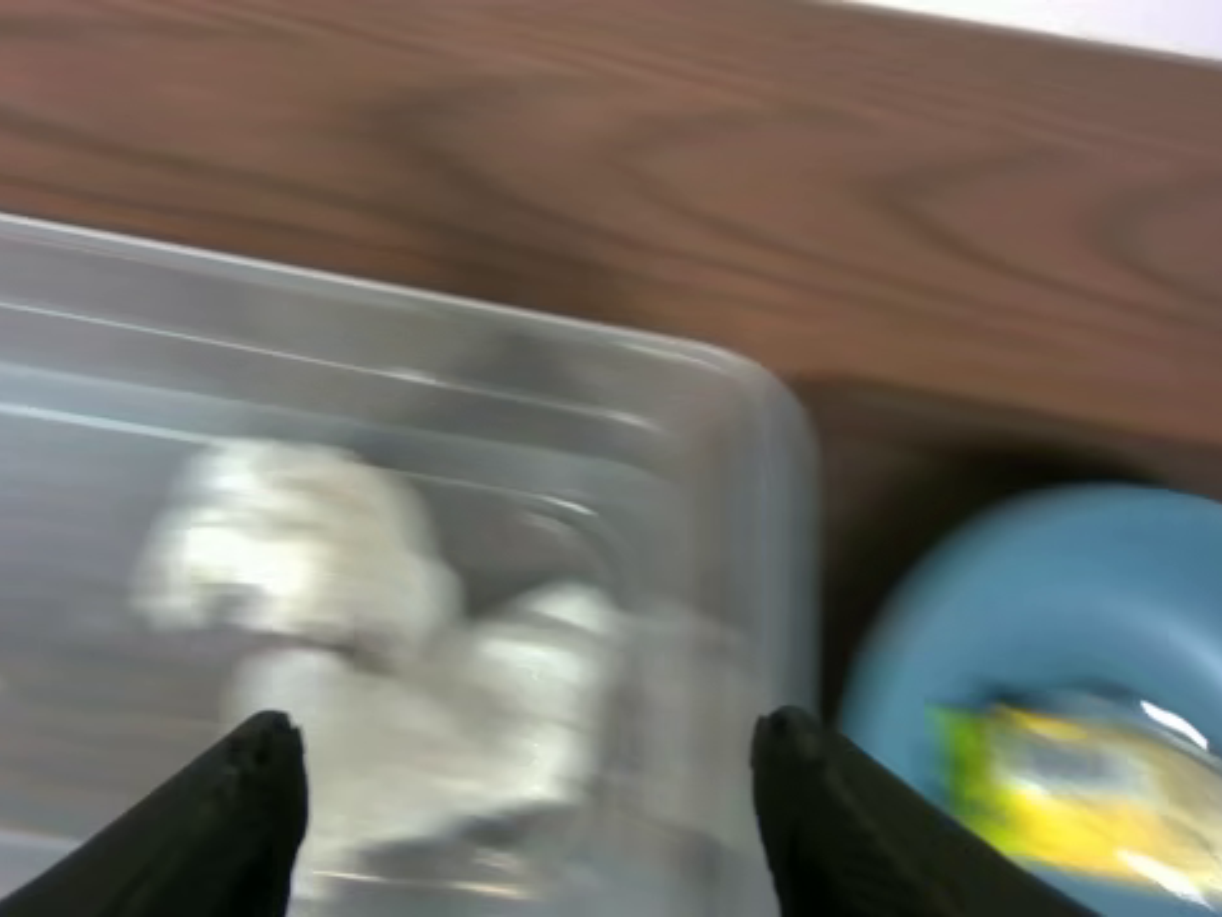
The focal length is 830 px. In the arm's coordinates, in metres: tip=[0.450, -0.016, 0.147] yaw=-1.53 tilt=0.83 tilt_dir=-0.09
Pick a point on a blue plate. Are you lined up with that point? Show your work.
Blue plate: pixel (1136, 589)
Going straight down, the gripper lands at: (447, 766)
Offset right in the picture: about 0.220 m
Offset up in the picture: about 0.055 m
Picture right, in the arm's axes = (cos(yaw), sin(yaw)) = (cos(-1.53), sin(-1.53)) = (0.041, -0.999)
Picture up, in the arm's axes = (-sin(yaw), cos(yaw)) = (0.999, 0.041)
Move = offset right * picture right + offset up * picture up = 0.220 * (0.041, -0.999) + 0.055 * (0.999, 0.041) = (0.064, -0.218) m
New position = tip + move = (0.450, -0.016) + (0.064, -0.218) = (0.514, -0.234) m
Length of the move = sqrt(0.064^2 + (-0.218)^2) = 0.227 m
Lined up (within 0.02 m)? 0.227 >= 0.02, so no
